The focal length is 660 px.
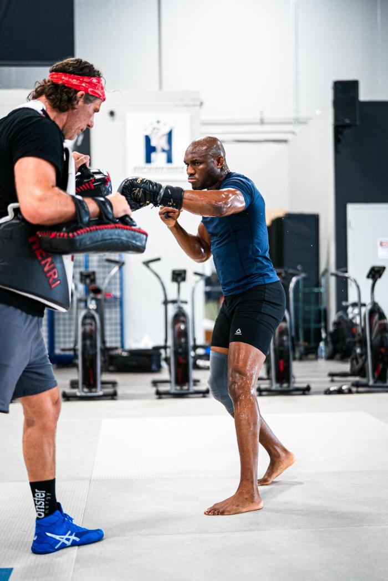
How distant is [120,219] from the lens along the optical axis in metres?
2.29

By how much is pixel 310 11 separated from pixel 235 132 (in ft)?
8.80

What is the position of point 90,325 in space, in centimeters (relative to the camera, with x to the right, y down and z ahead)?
(-102, 34, 649)

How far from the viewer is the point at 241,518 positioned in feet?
9.12

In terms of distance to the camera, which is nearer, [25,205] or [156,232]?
[25,205]

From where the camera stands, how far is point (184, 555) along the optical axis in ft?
7.77

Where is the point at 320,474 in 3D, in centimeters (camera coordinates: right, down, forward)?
(67, 97, 346)

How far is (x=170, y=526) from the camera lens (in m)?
2.69

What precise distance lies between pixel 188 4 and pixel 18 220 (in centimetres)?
1135

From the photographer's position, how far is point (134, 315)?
9906 mm

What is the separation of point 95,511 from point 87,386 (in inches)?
145

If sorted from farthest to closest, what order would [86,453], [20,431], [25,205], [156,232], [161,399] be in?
[156,232] → [161,399] → [20,431] → [86,453] → [25,205]

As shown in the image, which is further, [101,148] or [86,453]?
[101,148]

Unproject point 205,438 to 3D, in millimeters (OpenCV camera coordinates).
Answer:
(81, 1003, 4434)

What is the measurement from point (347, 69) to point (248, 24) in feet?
7.04

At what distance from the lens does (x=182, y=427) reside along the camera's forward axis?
491 centimetres

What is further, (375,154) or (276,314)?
(375,154)

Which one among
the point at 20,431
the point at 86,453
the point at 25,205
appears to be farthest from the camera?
the point at 20,431

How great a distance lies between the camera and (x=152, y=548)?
245 cm

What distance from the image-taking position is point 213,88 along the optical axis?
13.0 metres

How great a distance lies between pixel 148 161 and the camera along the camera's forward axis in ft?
32.1

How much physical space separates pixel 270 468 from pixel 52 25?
6.50m

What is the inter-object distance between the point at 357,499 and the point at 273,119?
36.2 feet
